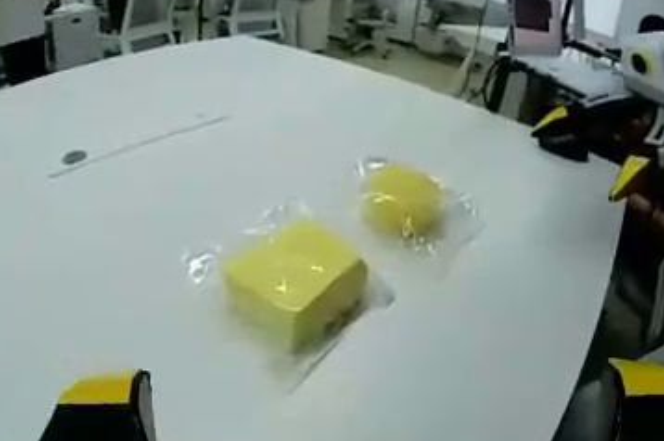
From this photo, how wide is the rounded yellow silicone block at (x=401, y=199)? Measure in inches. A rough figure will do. 3 inches
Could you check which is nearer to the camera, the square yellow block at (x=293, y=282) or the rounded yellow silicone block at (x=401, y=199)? the square yellow block
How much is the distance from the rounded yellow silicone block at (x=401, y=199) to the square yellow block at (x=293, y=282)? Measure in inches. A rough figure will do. 6 inches
